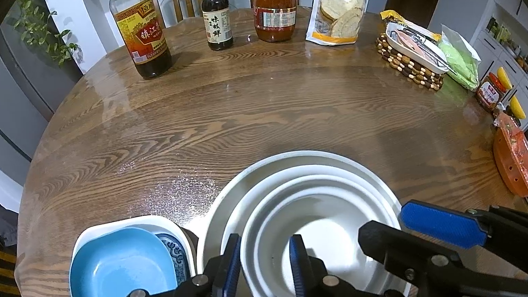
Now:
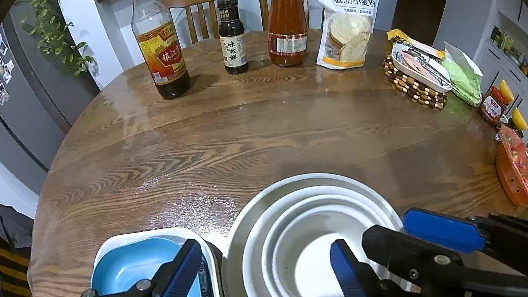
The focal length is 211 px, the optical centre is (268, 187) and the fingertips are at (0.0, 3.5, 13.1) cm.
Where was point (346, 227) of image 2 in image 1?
[340, 212]
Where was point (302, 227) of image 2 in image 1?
[290, 211]
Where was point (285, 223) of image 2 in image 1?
[269, 207]
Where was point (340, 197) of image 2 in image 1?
[333, 178]
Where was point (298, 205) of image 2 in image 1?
[284, 187]
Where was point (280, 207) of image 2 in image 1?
[263, 189]
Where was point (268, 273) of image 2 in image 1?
[249, 264]
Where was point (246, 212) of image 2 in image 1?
[225, 195]
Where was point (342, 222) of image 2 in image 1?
[335, 206]
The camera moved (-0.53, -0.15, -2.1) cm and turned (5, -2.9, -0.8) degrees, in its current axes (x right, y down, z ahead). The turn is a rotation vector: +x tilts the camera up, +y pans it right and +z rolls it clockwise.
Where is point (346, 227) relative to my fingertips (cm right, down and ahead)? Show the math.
Match in image 1: (340, 212)
Lens distortion: small
With the camera's turn undone = (340, 212) rotated by (-5, 2.9, 0.8) degrees = (353, 233)
Shift in x = 353 - 346 = 7 px, too small to triangulate
Depth by eye ≈ 16.5 cm
Right of the camera ≈ 6.5 cm
Down from the camera ≈ 3.3 cm
From the fingertips = (right, down, depth) - fingertips = (6.5, 3.3, 16.5) - (0.0, 3.5, 13.1) = (6.5, -0.2, 3.4) cm
Between the fingers? no
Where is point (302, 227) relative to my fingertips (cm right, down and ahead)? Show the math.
Match in image 1: (290, 211)
Lens distortion: small
With the camera's turn undone = (290, 211) rotated by (-5, 2.9, 0.8) degrees = (301, 231)
Shift in y = 231 - 227 = 4 px, too small to triangulate
Depth by eye ≈ 16.3 cm
Right of the camera = (x - centre x) · depth / focal length = (302 - 268) · 16.3 / 211 = 2.6 cm
Down from the camera = (y - centre y) · depth / focal length = (227 - 187) · 16.3 / 211 = 3.1 cm
From the fingertips = (right, down, depth) - fingertips = (2.6, 3.1, 16.3) - (0.0, 3.5, 13.1) = (2.6, -0.4, 3.2) cm
Between the fingers? no
